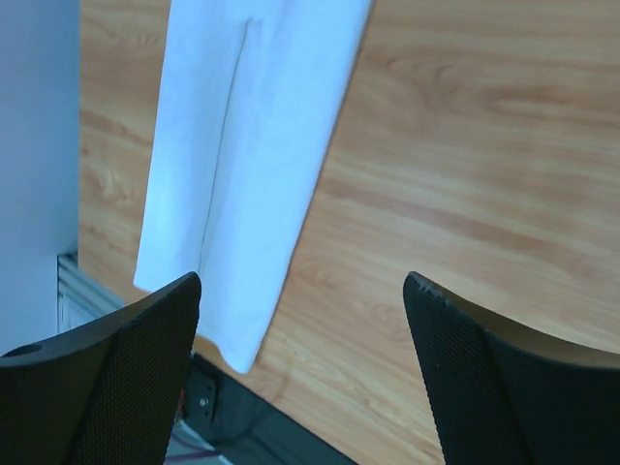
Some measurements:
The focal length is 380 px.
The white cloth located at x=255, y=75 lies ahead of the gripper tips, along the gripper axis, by 27 cm.
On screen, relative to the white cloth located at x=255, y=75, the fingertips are lower.
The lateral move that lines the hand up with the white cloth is 5 cm to the left.
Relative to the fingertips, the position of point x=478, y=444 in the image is lower.
